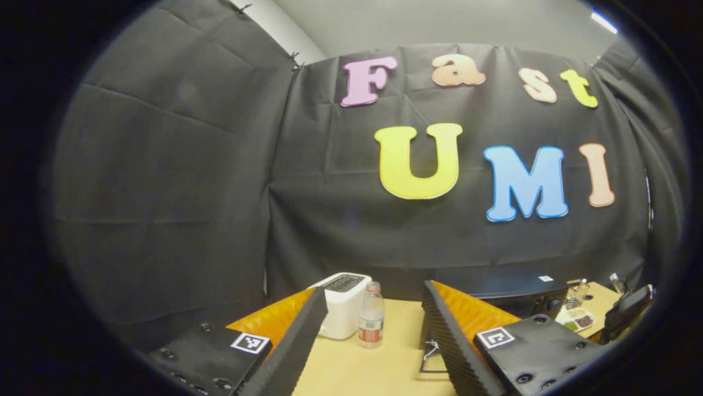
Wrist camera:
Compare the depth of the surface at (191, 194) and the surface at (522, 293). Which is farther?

the surface at (191, 194)

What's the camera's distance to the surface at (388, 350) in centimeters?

40.5 cm

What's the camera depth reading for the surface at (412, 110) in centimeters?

84.6 cm

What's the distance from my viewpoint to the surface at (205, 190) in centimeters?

67.5 cm

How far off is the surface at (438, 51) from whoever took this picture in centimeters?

86.5 cm

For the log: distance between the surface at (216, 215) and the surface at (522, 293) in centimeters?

97.5 cm

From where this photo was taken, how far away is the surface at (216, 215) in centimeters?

70.5 cm

